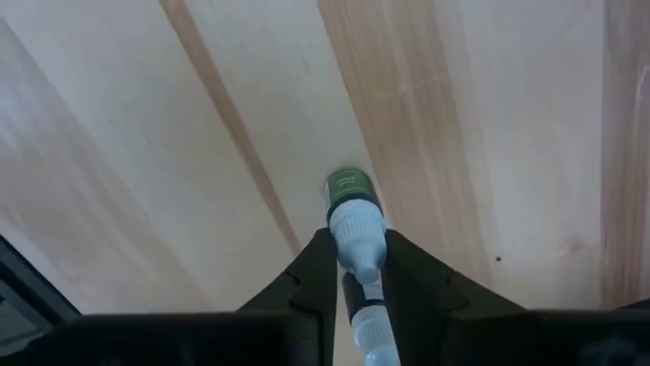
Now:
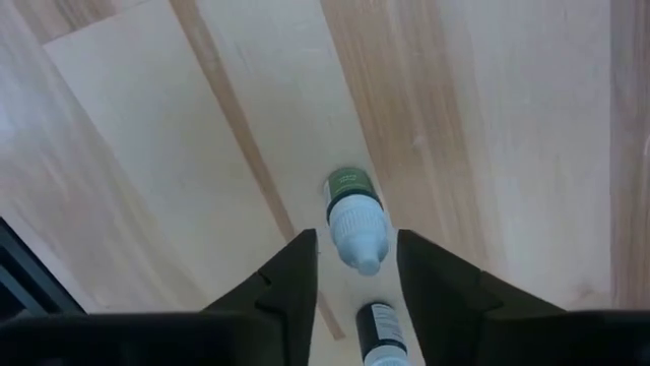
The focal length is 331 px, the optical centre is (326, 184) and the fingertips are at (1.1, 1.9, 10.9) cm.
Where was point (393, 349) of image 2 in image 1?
[379, 309]
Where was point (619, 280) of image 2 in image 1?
[609, 231]
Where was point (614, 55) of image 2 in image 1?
out of view
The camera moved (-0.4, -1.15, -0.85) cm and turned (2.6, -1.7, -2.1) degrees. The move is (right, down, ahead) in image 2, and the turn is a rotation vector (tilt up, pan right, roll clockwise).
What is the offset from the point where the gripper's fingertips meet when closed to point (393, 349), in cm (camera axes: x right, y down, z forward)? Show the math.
Match in image 1: (379, 309)
Lens distortion: small
With the camera's turn undone = (379, 309) rotated by (-2.6, 1.7, 2.1) degrees = (385, 329)
Parallax in y = 329 - 349 = -20 px
Pixels from centre = 329 - 184 = 145 px
Depth = (focal length * move down - pixels from centre * move ahead) / parallax = (331 * (-1.15) - 145 * (-0.85)) / (-20) = (-380.65 - (-123.25)) / (-20) = -257.4 / (-20) = 12.9 cm
Right of the camera = (x - centre x) * depth / focal length = (393 - 326) * 12.9 / 331 = 2.6 cm
Down from the camera = (y - centre y) * depth / focal length = (349 - 184) * 12.9 / 331 = 6.4 cm
From the fingertips = (right, down, depth) - fingertips = (2.6, 6.4, 12.9) - (1.1, 1.9, 10.9) = (1.5, 4.5, 2.0) cm
Is that point where the fingertips would close? no
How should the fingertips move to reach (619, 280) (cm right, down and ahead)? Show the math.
Match in image 1: (609, 231)
Lens distortion: small
With the camera's turn undone = (609, 231) rotated by (-2.6, 1.7, 2.1) degrees = (627, 259)
Parallax in y = 259 - 280 = -21 px
Pixels from centre = 259 - 184 = 75 px
Depth = (focal length * move down - pixels from centre * move ahead) / parallax = (331 * (-1.15) - 75 * (-0.85)) / (-21) = (-380.65 - (-63.75)) / (-21) = -316.9 / (-21) = 15.1 cm
Right of the camera = (x - centre x) * depth / focal length = (619 - 326) * 15.1 / 331 = 13.4 cm
Down from the camera = (y - centre y) * depth / focal length = (280 - 184) * 15.1 / 331 = 4.4 cm
From the fingertips = (right, down, depth) - fingertips = (13.4, 4.4, 15.1) - (1.1, 1.9, 10.9) = (12.3, 2.5, 4.2) cm
Is that point where the fingertips would close? no
